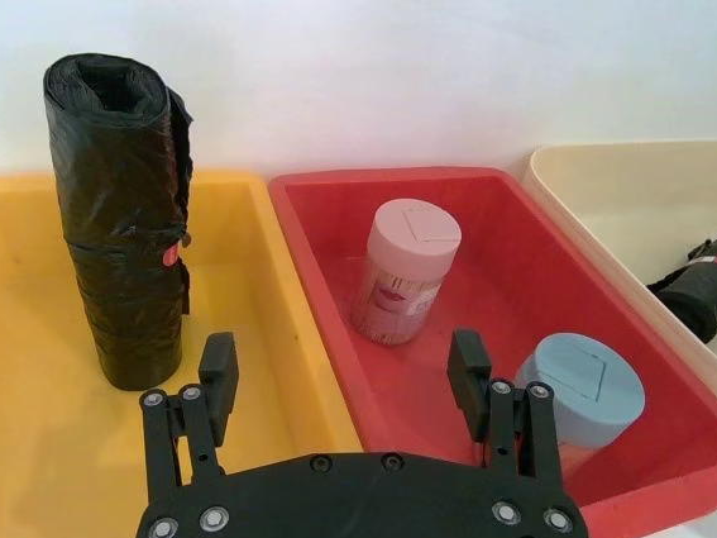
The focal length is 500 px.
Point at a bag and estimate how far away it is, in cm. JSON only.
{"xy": [115, 228], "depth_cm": 19.6}
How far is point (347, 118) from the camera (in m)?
0.316
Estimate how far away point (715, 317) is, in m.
0.353
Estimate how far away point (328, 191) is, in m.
0.334
